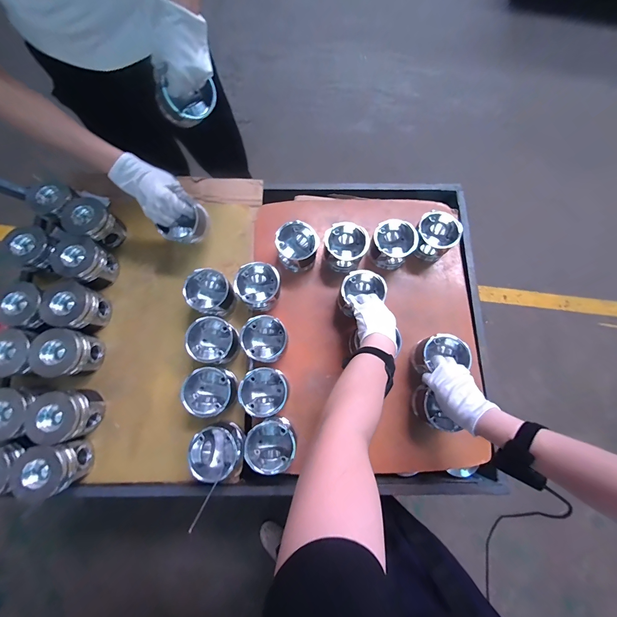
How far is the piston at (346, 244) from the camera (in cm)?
69.8
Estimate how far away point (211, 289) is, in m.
0.627
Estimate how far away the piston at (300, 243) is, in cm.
69.9
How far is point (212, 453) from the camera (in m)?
0.546
